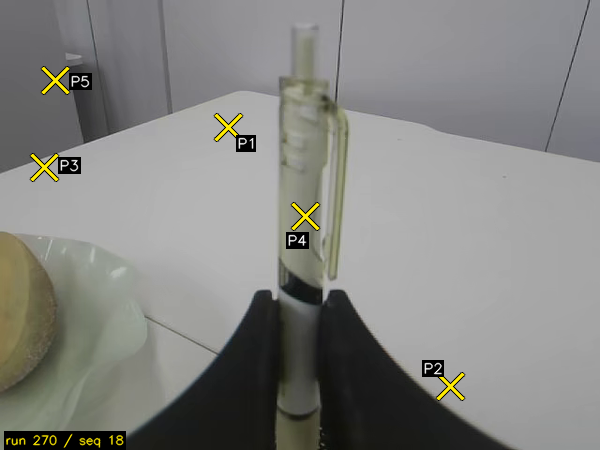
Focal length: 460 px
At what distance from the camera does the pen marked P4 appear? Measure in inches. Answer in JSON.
{"result_in": 4.2}
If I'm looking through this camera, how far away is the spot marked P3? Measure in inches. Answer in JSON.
{"result_in": 24.9}
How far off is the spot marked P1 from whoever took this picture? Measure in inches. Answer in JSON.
{"result_in": 31.0}
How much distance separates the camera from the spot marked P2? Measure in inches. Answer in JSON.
{"result_in": 12.7}
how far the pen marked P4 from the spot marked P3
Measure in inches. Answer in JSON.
{"result_in": 25.0}
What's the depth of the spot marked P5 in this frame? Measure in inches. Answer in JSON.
{"result_in": 46.2}
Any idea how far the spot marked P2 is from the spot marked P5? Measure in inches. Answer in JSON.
{"result_in": 47.4}
